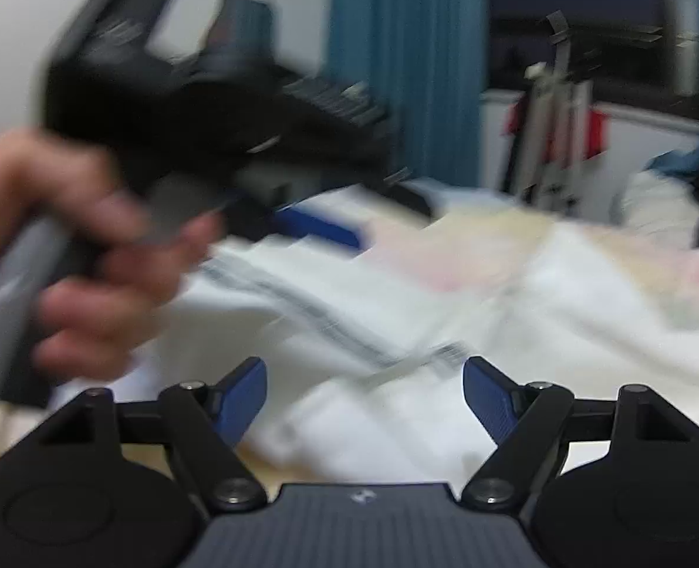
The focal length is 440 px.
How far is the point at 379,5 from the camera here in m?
1.789

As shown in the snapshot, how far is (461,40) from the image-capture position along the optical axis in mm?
1577

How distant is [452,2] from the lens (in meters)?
1.548

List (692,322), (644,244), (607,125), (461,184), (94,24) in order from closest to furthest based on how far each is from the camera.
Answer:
1. (94,24)
2. (692,322)
3. (644,244)
4. (607,125)
5. (461,184)

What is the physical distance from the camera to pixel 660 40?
122.0 cm

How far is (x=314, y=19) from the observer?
6.250 ft

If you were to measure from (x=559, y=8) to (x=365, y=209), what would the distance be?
5.338 ft

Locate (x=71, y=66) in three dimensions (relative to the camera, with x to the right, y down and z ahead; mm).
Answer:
(-94, -71, 111)

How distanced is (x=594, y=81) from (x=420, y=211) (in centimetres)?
172.9

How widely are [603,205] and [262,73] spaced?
1709mm

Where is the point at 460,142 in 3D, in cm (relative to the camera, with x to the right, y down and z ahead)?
(47.5, -60.8, 176.8)

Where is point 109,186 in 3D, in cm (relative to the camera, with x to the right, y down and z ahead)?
(-8.0, -3.1, 12.6)

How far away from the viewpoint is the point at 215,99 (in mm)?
131

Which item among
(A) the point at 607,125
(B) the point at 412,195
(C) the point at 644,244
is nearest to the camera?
(B) the point at 412,195

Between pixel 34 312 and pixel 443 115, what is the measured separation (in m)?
1.879

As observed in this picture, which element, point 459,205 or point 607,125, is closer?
point 459,205

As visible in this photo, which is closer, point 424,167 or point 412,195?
point 412,195

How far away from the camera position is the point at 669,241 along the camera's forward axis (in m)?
0.885

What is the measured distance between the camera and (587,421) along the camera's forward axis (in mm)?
80

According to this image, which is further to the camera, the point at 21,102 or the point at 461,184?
the point at 461,184

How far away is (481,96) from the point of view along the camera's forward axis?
1.695 m

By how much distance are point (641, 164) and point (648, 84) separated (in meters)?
0.380

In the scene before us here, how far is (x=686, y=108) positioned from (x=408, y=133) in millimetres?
1245
